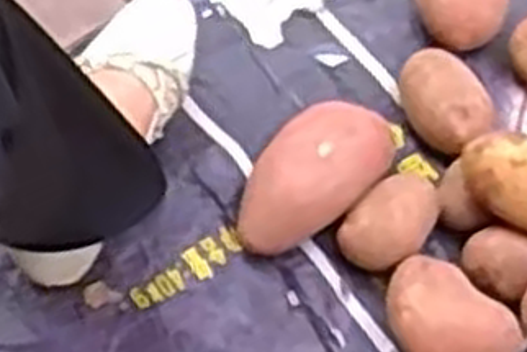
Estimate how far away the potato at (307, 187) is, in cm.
93.3
